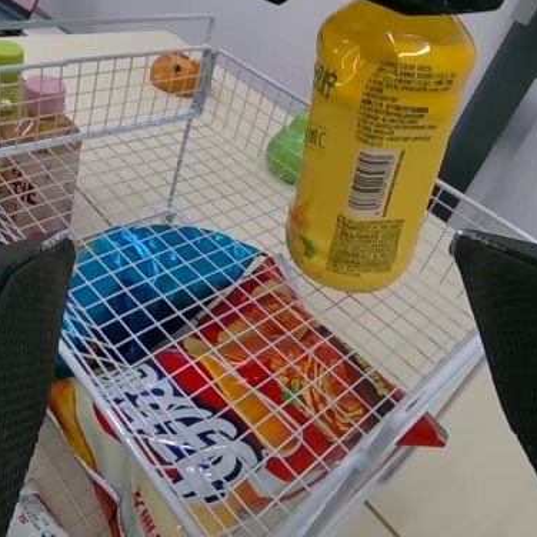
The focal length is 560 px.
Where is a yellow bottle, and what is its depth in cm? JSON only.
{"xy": [392, 72], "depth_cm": 19.5}
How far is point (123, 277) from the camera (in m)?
0.34
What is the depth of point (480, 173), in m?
0.79
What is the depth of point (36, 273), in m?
0.08
